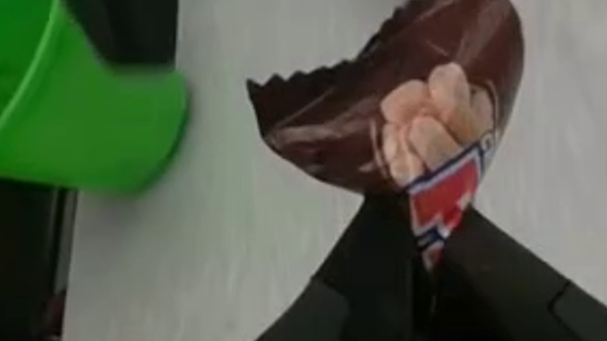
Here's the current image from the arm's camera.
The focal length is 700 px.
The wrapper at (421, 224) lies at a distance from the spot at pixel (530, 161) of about 24.7 centimeters.
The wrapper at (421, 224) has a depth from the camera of 9.1 centimeters.
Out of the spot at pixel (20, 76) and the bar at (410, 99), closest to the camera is the bar at (410, 99).
